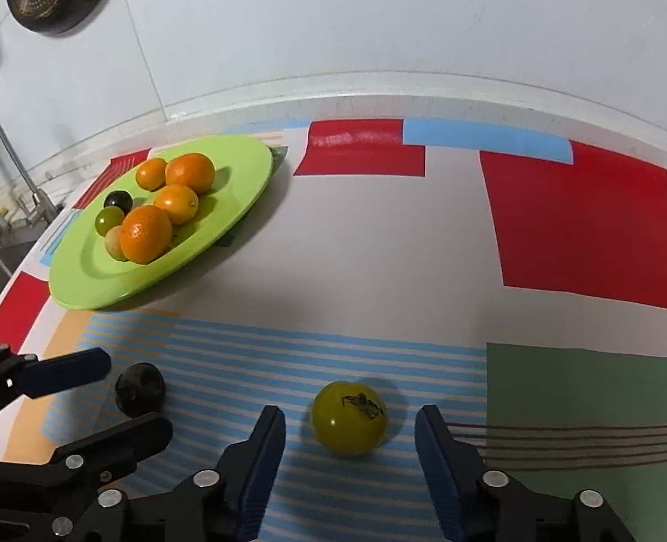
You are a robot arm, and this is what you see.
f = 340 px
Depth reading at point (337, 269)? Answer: roughly 7.4 inches
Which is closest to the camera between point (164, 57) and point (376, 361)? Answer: point (376, 361)
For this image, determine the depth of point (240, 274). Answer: roughly 7.8 inches
